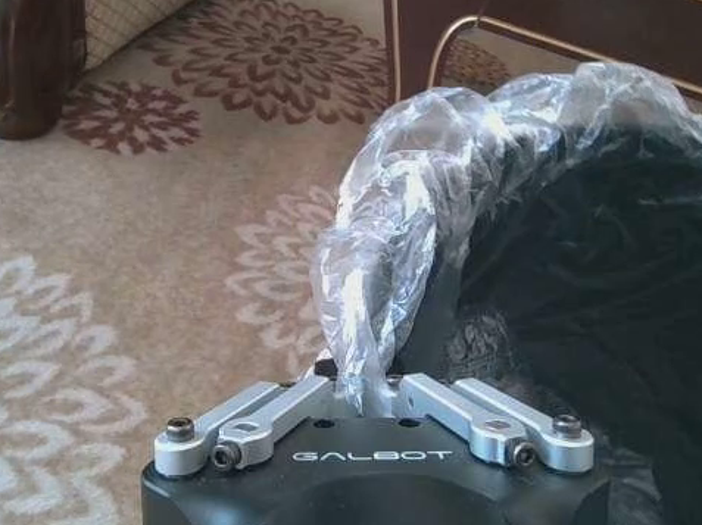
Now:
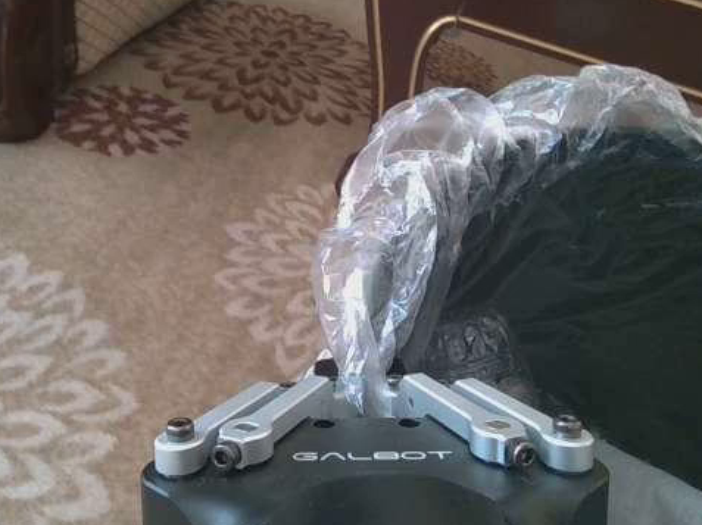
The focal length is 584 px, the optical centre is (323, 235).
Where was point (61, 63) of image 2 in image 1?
[69, 59]
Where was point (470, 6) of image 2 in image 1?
[492, 5]
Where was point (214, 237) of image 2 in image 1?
[224, 240]
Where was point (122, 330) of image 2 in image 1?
[131, 336]
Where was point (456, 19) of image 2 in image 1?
[478, 19]
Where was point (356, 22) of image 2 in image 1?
[369, 18]
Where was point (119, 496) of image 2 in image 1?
[128, 511]
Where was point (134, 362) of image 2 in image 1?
[143, 370]
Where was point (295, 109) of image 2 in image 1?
[306, 107]
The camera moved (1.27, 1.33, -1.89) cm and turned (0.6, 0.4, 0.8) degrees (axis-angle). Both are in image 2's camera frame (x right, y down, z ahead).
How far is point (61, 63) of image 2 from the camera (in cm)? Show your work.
In image 1: (69, 59)
Lens distortion: small
Corrected for the turn = (69, 59) rotated by (-0.6, -0.4, -0.8) degrees = (63, 69)
Disparity in y = 69 - 63 = 6 px, too small to triangulate
Estimated depth ≈ 84.6 cm
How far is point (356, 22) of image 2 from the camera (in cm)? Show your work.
In image 1: (369, 18)
Lens distortion: small
Corrected for the turn = (369, 18) rotated by (-0.6, -0.4, -0.8) degrees = (362, 24)
Disparity in x = 362 - 356 = 6 px, too small to triangulate
Estimated depth ≈ 152.3 cm
